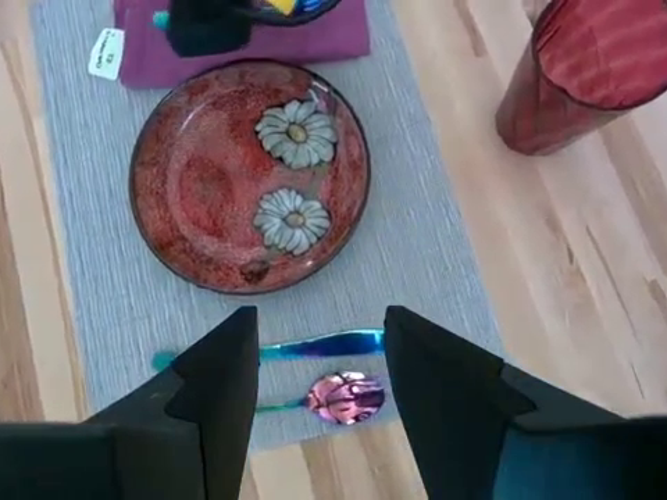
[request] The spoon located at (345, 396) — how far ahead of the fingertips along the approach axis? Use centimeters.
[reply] Around 20.8 cm forward.
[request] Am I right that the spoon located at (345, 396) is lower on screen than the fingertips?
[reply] Yes.
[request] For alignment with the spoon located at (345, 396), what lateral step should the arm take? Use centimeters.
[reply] Something like 4.1 cm to the right.
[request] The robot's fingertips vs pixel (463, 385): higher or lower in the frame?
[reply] In the frame, the robot's fingertips appear higher than pixel (463, 385).
